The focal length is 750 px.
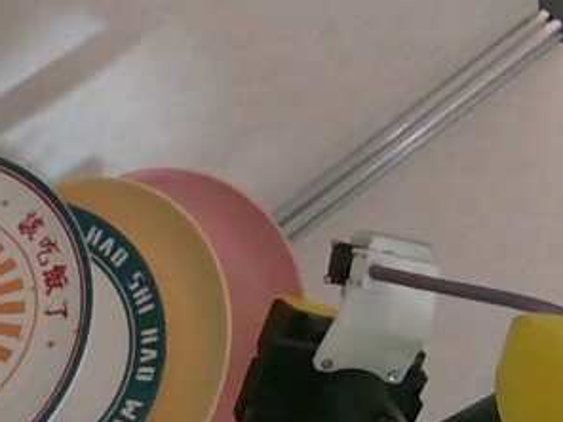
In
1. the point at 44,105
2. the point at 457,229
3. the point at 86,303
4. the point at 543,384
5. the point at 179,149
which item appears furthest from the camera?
the point at 457,229

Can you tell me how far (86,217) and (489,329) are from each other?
1.722 feet

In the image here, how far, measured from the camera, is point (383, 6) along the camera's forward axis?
740mm

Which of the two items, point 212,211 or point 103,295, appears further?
point 212,211

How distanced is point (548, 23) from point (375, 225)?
314 mm

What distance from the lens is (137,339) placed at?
1.411ft

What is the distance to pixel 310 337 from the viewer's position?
434 mm

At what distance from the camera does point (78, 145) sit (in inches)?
25.80

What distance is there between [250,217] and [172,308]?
0.421 feet

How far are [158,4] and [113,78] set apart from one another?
0.258 ft

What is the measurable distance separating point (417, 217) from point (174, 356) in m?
0.540

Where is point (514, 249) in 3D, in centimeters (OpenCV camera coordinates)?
(24.9, 3.9, 86.3)

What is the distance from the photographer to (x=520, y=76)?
3.061 feet

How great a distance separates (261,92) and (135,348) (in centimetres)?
37.4

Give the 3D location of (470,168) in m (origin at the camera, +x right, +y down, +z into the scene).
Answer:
(0.218, -0.052, 0.913)

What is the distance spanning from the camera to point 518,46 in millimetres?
915

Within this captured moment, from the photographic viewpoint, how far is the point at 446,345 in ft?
2.789

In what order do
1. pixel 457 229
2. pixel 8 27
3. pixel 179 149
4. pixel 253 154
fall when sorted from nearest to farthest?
pixel 8 27
pixel 179 149
pixel 253 154
pixel 457 229

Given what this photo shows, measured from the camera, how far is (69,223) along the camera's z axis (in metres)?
0.364

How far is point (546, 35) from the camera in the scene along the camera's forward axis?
2.989 ft

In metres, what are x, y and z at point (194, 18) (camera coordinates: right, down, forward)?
(-0.072, -0.162, 0.611)

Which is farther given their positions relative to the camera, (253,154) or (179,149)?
(253,154)

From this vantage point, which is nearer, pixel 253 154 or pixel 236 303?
pixel 236 303
